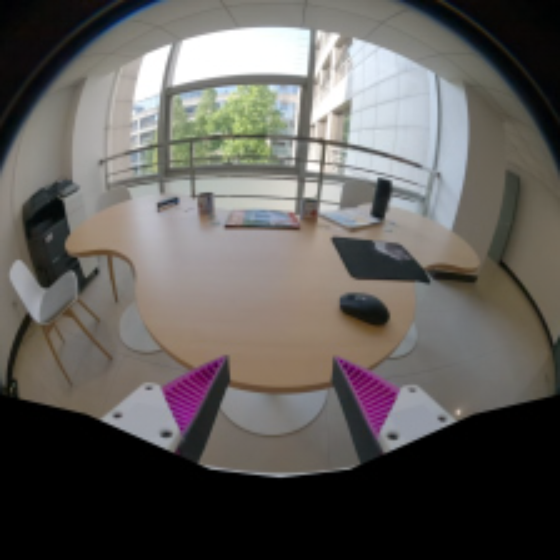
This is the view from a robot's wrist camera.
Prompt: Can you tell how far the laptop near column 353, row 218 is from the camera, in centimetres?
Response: It's about 92.6 cm away.

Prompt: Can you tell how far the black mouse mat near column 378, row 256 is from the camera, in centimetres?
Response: It's about 65.6 cm away.

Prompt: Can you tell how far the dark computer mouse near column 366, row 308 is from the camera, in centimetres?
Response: It's about 41.3 cm away.

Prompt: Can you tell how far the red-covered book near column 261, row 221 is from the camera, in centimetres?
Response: It's about 81.5 cm away.

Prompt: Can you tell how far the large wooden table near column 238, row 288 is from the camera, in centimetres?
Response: It's about 48.2 cm away.

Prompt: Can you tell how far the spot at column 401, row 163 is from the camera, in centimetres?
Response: It's about 187.7 cm away.

